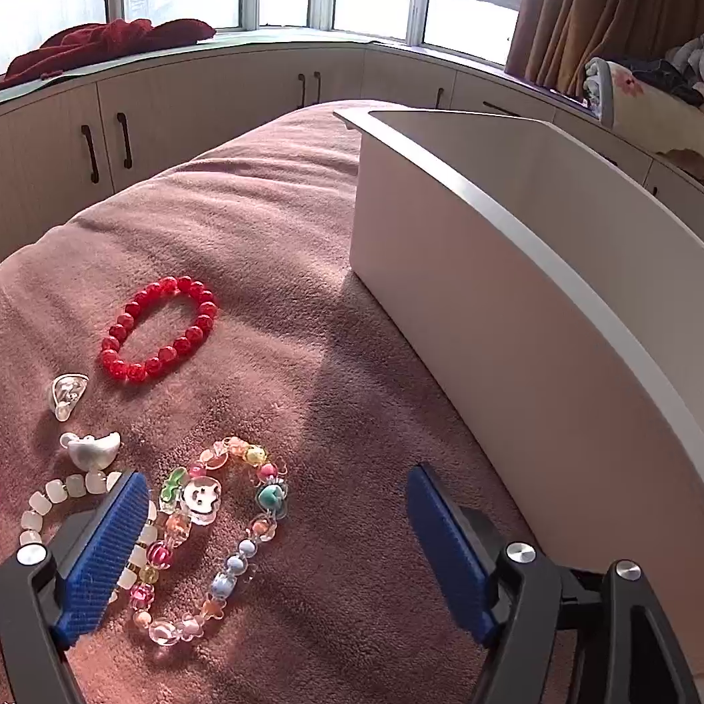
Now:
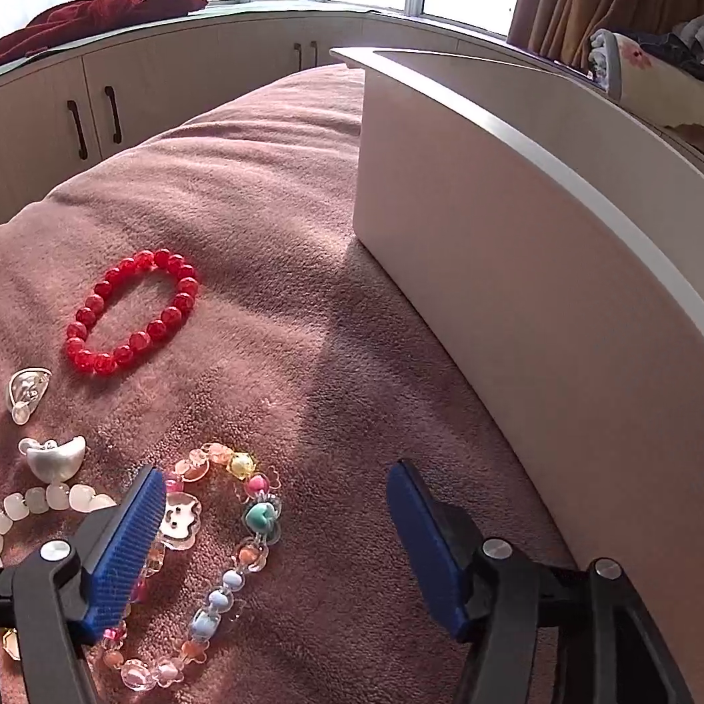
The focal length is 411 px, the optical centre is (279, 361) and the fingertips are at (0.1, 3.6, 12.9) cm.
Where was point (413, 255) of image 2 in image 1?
[399, 287]
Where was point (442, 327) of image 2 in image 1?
[423, 348]
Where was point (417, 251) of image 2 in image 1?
[403, 284]
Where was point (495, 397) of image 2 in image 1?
[465, 403]
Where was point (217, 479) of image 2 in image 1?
[234, 468]
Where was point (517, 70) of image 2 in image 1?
[501, 121]
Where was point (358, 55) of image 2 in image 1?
[355, 117]
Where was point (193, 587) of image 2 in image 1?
[213, 555]
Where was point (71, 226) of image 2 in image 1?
[99, 251]
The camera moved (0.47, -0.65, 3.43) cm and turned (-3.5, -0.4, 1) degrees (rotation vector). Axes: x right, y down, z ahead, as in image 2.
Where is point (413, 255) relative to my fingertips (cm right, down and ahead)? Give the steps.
Same point in image 1: (399, 287)
Lens distortion: too large to triangulate
Estimated depth ≈ 16.1 cm
Right of the camera ≈ 5.6 cm
Down from the camera ≈ -4.4 cm
From the fingertips = (right, down, depth) − fingertips = (5.6, -4.4, 16.1) − (0.1, 3.6, 12.9) = (5.5, -8.0, 3.2) cm
Between the fingers? no
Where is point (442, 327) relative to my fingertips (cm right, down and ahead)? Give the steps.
Same point in image 1: (423, 348)
Lens distortion: too large to triangulate
Estimated depth ≈ 16.1 cm
Right of the camera ≈ 6.8 cm
Down from the camera ≈ -1.4 cm
From the fingertips = (right, down, depth) − fingertips = (6.8, -1.4, 16.1) − (0.1, 3.6, 12.9) = (6.7, -5.0, 3.2) cm
Between the fingers? no
